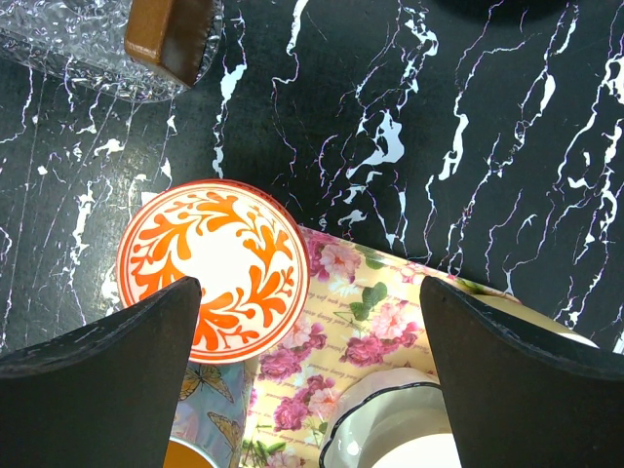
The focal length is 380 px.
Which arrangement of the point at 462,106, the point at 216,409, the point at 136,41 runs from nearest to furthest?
the point at 136,41 < the point at 216,409 < the point at 462,106

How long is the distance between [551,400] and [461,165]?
25.9cm

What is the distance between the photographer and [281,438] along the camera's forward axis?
1.102 feet

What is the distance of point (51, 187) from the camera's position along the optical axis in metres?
0.28

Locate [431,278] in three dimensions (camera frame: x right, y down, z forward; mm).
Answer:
(43, 15, 142)

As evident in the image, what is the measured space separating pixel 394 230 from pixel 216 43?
0.631 ft

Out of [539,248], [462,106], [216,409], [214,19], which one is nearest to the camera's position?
[216,409]

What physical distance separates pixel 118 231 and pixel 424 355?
26.9cm

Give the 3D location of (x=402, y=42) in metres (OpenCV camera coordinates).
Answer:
(0.064, -0.145, 0.280)

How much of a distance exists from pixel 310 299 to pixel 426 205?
0.395 ft

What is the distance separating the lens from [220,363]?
0.793 feet

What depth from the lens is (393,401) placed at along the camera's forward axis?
0.955 feet

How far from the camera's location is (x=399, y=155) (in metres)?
0.30

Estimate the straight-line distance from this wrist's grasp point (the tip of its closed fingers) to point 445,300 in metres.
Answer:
0.05

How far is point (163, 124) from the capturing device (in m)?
0.28

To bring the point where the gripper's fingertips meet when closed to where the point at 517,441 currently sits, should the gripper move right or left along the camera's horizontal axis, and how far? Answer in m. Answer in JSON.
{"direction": "right", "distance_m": 0.045}

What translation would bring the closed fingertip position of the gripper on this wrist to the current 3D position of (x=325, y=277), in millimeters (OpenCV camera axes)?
(9, 12, 158)

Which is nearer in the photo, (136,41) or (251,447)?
(136,41)

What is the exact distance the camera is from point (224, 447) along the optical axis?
21.8 centimetres

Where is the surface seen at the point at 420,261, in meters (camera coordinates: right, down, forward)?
(0.086, 0.019, 0.315)

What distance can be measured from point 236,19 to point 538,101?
0.779ft

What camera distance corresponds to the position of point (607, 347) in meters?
0.34

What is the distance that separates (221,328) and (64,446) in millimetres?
196

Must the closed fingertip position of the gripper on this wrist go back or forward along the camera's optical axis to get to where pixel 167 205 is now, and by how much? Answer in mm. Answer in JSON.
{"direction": "forward", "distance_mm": 80}

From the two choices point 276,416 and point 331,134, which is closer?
point 331,134

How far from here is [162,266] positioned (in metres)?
0.26

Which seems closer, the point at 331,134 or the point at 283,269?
the point at 283,269
